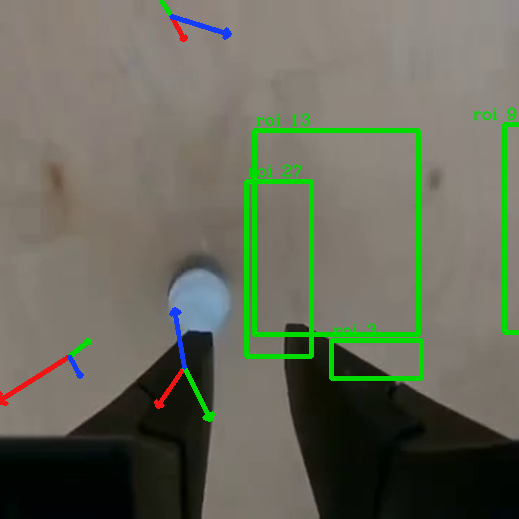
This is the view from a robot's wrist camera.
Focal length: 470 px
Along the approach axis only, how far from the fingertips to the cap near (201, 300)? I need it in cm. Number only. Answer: 3.4
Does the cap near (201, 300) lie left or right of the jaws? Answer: left
